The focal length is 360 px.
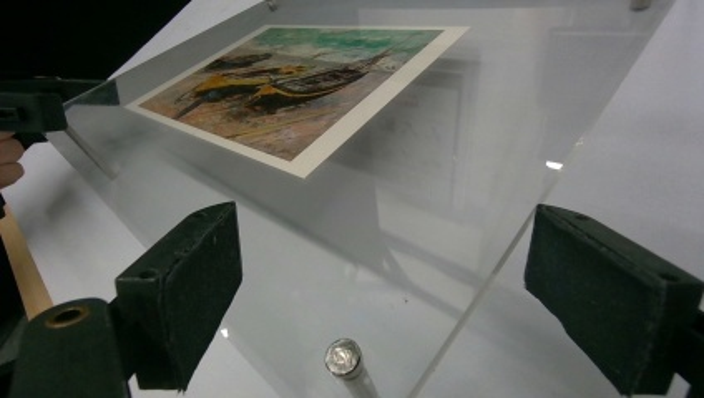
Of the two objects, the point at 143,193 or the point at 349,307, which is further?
the point at 143,193

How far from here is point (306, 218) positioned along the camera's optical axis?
190 millimetres

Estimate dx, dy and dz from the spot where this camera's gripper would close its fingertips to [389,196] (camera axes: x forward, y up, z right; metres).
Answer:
(0.064, 0.010, 0.010)

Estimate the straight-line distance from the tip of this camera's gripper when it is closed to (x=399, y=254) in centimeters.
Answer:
4.9

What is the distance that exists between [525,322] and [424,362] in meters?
0.038

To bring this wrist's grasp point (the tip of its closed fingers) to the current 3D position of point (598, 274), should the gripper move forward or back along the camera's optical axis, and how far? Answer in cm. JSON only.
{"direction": "back", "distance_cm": 4.2}

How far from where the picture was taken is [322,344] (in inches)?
5.84

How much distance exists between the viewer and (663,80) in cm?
15.0

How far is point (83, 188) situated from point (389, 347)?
0.315 metres

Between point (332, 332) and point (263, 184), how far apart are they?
10.6cm

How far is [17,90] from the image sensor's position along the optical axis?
26.5 centimetres

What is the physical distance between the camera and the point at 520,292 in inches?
5.08

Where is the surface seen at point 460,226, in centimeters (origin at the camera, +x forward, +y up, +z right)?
(15.2, -1.1, 4.6)

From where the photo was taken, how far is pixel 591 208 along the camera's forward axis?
134mm

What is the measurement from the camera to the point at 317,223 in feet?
0.608

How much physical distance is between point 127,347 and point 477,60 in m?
0.206

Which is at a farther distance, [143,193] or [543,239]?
[143,193]

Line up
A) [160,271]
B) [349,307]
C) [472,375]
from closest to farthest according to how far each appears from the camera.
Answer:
[160,271] < [472,375] < [349,307]

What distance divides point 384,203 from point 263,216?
0.239 feet

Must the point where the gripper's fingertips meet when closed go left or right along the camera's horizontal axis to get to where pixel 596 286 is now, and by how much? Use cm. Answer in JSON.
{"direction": "right", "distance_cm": 4.0}

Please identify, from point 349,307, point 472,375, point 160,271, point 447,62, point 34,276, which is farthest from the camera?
point 34,276

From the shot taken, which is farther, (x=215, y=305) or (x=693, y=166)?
(x=693, y=166)

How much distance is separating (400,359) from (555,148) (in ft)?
0.356

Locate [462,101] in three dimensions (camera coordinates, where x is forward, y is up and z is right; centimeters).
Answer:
(19.0, 5.2, 5.9)

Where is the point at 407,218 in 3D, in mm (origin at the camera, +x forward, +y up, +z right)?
(165, -8, 26)

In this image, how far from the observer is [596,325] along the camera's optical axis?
72mm

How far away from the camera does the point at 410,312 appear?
141mm
